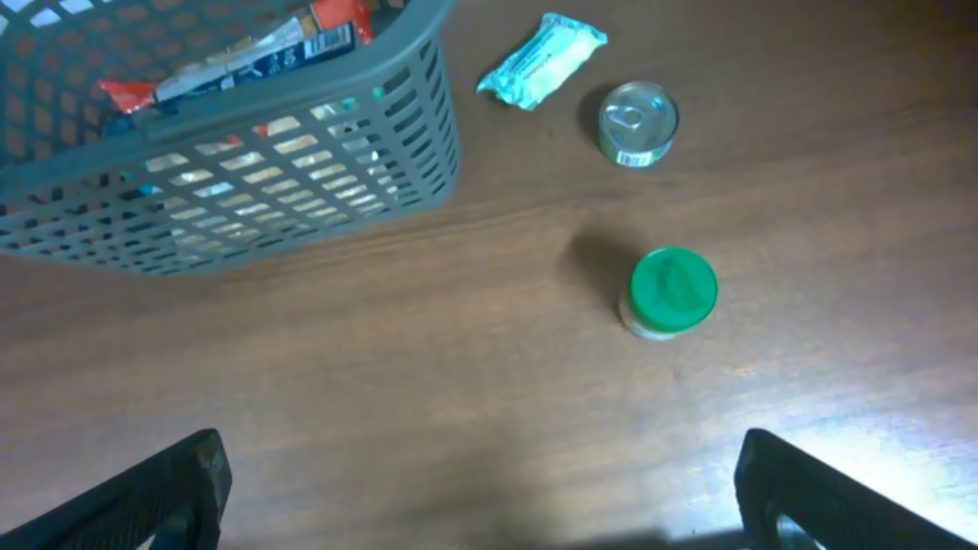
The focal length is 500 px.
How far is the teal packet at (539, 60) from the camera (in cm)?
54.5
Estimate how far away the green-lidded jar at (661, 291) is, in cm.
37.1
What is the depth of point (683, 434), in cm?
43.6
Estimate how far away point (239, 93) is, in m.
0.240
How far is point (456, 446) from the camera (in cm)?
45.9
